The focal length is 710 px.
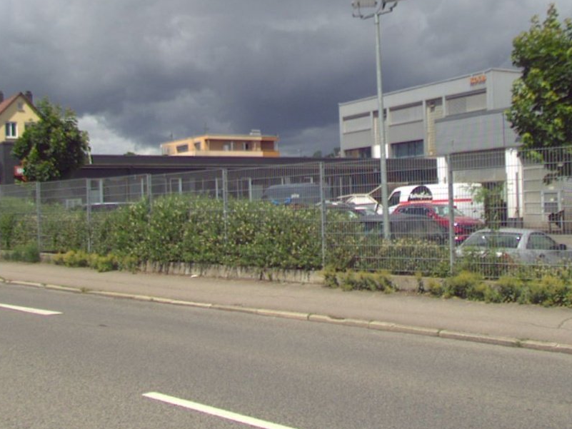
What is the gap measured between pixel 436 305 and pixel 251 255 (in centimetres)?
449

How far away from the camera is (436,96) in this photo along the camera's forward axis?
201 feet

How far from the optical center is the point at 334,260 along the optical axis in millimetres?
12469

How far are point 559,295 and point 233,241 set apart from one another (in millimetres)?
6519

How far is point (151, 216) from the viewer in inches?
623

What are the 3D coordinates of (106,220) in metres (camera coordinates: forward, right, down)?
(17.19, -4.35, 0.13)

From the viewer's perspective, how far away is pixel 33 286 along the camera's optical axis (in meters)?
14.8

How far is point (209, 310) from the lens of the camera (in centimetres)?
1093

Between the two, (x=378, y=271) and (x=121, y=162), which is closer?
(x=378, y=271)

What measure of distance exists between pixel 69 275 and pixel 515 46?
35.0 feet

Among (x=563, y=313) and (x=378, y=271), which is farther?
(x=378, y=271)

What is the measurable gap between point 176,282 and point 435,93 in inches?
1997

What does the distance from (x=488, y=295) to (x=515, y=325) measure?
1.58m

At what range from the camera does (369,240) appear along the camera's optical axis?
12.1 metres

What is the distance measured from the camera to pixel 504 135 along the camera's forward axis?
39.5 meters

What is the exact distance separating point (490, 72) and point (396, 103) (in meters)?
11.5

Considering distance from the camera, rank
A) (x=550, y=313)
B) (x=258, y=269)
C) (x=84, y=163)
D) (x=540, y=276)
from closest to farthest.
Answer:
(x=550, y=313)
(x=540, y=276)
(x=258, y=269)
(x=84, y=163)

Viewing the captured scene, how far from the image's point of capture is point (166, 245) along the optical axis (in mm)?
15377

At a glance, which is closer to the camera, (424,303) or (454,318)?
(454,318)

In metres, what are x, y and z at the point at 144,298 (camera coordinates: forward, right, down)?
(12.35, -2.45, 1.41)

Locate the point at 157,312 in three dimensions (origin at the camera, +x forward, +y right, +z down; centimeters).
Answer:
(1089, -197, 145)

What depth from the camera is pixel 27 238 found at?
1983 centimetres

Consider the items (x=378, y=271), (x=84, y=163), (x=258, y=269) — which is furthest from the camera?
(x=84, y=163)
